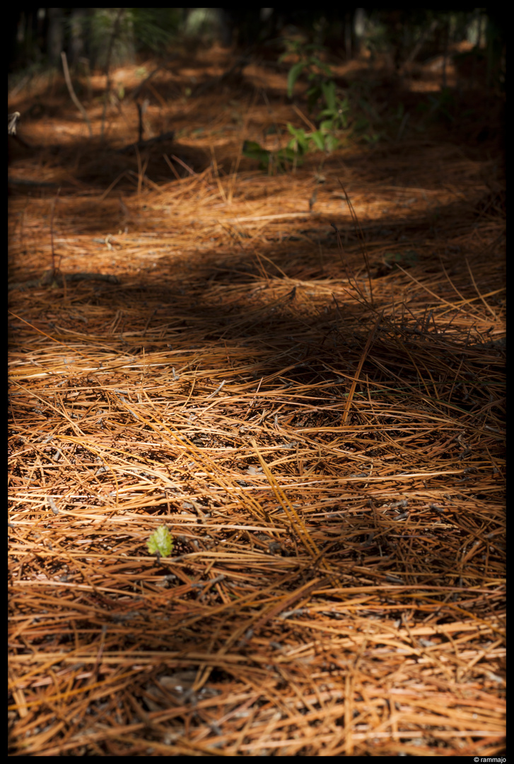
<question>Find the distance between the green leafy plant @ <271, 156> and the camera. (in feet)</question>
<answer>approximately 6.5 feet</answer>
